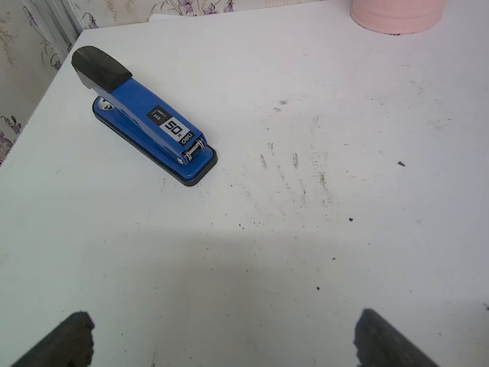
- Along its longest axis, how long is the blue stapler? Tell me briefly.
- Taking its longest dimension, the blue stapler measures about 6.0in.
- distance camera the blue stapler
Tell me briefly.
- The blue stapler appears at a camera distance of 8.3in.
